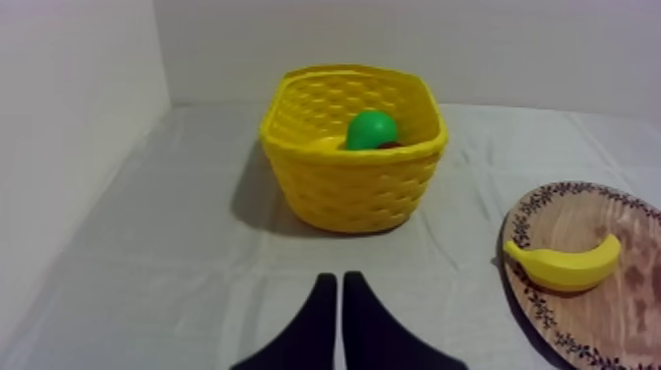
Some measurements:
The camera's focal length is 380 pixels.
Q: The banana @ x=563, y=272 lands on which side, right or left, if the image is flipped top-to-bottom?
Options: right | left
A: right
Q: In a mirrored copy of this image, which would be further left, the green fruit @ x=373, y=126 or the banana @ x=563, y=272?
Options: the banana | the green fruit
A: the banana
